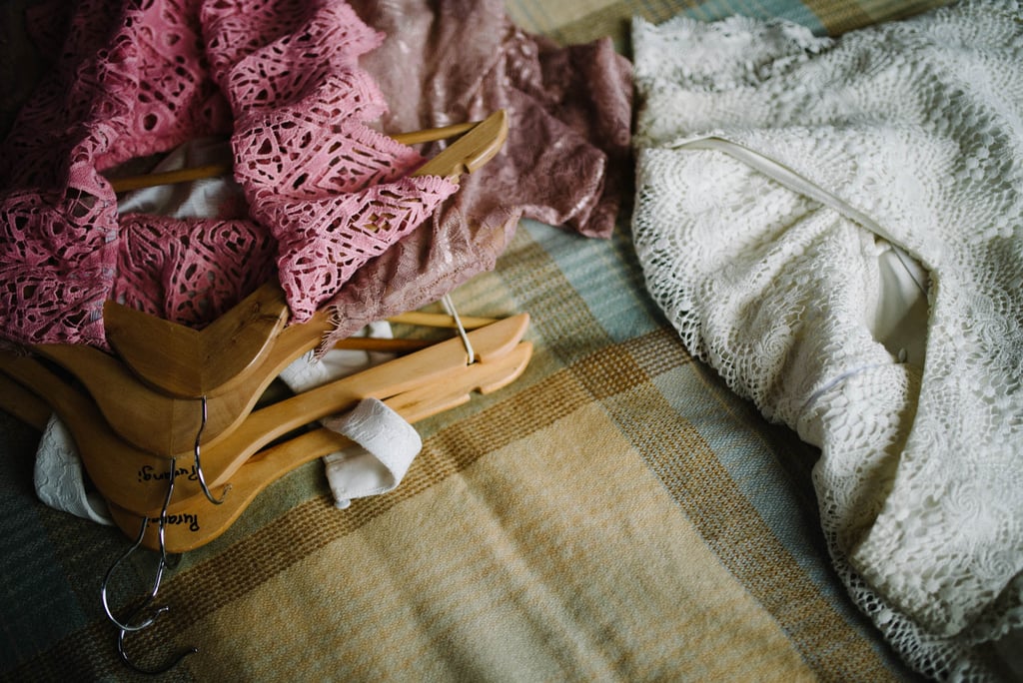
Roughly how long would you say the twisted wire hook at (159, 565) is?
9.4 centimetres
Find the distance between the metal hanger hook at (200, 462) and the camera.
48.7 centimetres
